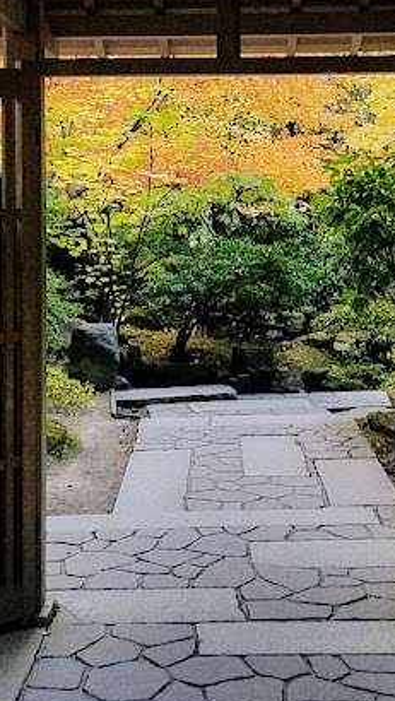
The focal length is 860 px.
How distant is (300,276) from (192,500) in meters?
6.28

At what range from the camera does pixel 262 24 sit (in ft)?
16.1

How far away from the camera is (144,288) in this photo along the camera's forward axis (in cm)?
1239

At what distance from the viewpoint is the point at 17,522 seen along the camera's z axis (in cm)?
473

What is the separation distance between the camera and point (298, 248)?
42.7 ft

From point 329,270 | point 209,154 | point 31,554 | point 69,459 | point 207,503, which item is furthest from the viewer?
point 329,270

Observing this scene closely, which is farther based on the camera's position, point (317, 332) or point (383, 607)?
point (317, 332)

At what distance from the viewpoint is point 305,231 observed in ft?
43.4

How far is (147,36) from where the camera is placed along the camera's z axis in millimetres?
4871

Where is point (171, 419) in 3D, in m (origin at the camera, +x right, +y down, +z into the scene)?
(-0.27, 0.71, 9.75)

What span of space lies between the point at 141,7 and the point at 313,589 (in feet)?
11.5

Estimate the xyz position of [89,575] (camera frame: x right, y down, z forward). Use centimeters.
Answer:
(-64, 131, 558)

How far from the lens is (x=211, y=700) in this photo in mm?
4157

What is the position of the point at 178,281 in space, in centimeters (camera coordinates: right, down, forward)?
(-26, -99, 1213)

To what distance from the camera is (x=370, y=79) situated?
360 inches

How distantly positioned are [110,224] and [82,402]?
271 cm

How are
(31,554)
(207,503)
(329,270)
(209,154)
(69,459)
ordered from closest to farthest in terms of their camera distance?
(31,554), (207,503), (69,459), (209,154), (329,270)

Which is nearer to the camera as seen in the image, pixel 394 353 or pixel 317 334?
pixel 394 353

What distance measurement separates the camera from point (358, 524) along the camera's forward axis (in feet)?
20.8

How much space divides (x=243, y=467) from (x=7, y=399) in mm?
3587

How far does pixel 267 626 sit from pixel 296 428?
4.33 m

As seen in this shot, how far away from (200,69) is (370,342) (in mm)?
8166

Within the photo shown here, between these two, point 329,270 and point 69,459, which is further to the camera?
point 329,270
